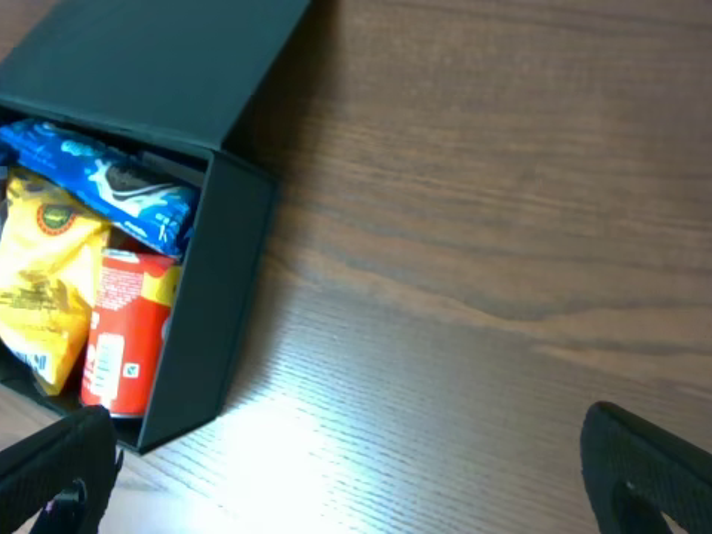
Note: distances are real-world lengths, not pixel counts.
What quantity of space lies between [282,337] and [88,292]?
136 mm

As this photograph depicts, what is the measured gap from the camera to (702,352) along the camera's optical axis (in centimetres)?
26.3

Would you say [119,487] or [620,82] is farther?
[119,487]

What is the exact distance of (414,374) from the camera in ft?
1.005

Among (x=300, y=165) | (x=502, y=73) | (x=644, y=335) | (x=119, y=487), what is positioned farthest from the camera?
(x=119, y=487)

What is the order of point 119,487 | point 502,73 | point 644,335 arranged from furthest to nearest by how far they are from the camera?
point 119,487
point 502,73
point 644,335

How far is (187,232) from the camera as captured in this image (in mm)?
271

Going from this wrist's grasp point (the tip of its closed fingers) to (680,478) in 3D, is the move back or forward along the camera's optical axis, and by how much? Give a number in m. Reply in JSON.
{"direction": "back", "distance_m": 0.028}

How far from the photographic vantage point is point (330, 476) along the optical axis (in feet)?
1.051

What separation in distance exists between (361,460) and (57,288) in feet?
0.761

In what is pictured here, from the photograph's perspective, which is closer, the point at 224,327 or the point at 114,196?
the point at 114,196

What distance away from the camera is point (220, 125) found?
26.4 centimetres

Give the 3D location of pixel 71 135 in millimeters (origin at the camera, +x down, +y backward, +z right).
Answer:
(-86, -308, -186)

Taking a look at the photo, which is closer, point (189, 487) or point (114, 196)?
point (114, 196)

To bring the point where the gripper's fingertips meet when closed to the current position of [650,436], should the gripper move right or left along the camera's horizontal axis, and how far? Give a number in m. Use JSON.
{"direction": "right", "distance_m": 0.049}

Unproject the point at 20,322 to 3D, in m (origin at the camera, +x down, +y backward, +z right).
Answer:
(0.036, -0.305, -0.219)

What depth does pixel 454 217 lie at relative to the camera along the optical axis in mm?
302

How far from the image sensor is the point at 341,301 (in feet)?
1.055

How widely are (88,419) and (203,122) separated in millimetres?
213

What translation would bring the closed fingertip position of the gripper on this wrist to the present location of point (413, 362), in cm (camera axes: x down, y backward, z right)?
(2.6, -21.2, 3.9)

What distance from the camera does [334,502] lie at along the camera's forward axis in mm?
319

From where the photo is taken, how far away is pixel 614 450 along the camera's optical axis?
8.1cm

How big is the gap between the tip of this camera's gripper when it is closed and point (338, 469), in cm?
24.5

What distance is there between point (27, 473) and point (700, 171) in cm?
31.8

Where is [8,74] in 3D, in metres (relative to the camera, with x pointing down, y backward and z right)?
(-0.131, -0.316, -0.237)

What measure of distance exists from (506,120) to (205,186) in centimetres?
18.3

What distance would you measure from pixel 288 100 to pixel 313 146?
1.56 inches
